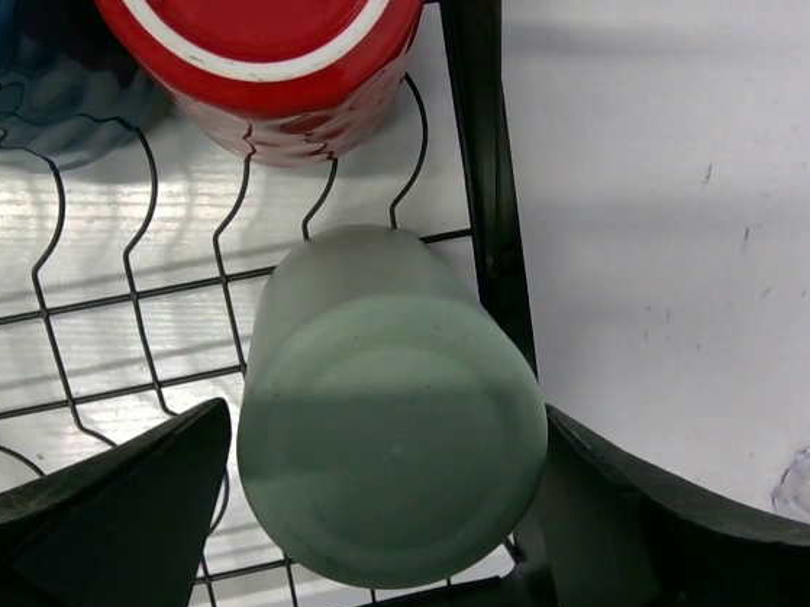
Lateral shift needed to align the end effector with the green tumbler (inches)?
About 0.2 inches right, I think.

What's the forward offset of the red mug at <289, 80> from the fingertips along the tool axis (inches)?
Estimated 2.1 inches.

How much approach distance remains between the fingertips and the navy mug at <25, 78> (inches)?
It's 2.5 inches.

